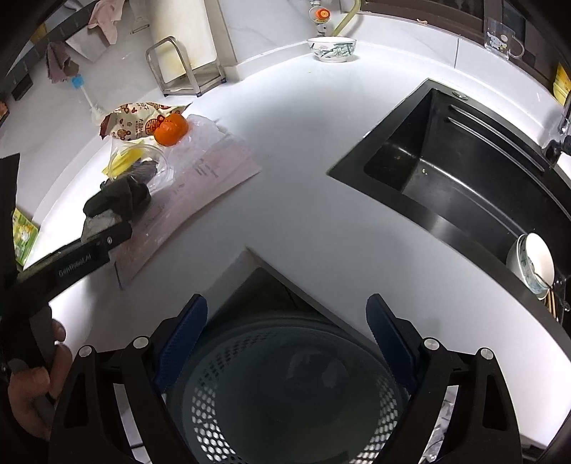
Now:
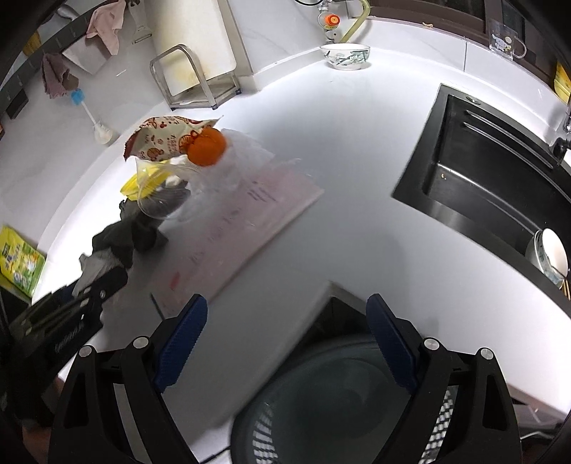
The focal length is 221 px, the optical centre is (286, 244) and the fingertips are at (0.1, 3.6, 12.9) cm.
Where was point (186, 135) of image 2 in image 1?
[152, 119]
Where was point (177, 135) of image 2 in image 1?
[144, 119]
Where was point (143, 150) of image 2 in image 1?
[114, 131]
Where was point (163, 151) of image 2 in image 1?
[130, 132]
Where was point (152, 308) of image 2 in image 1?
[113, 269]
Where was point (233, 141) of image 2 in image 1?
[194, 125]
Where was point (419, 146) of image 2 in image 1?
[376, 129]
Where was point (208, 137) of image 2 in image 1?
[170, 121]
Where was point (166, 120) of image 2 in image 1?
[138, 106]
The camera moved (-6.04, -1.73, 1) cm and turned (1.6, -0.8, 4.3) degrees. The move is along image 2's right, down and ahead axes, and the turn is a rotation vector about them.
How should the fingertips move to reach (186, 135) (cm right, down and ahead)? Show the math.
Same point in image 1: (152, 119)
Lens distortion: too large to triangulate
Estimated depth ≈ 18.1 cm
Right of the camera ≈ -9.9 cm
Down from the camera ≈ -10.7 cm
From the fingertips = (right, down, depth) - fingertips = (-9.9, -10.7, 18.1) - (0.1, 3.6, 12.9) = (-10.0, -14.3, 5.2) cm
Between the fingers? no
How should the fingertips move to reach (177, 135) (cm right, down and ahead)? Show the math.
Same point in image 1: (144, 119)
Lens distortion: too large to triangulate
Estimated depth ≈ 17.4 cm
Right of the camera ≈ -10.6 cm
Down from the camera ≈ -10.4 cm
From the fingertips = (right, down, depth) - fingertips = (-10.6, -10.4, 17.4) - (0.1, 3.6, 12.9) = (-10.7, -14.0, 4.5) cm
Between the fingers? no
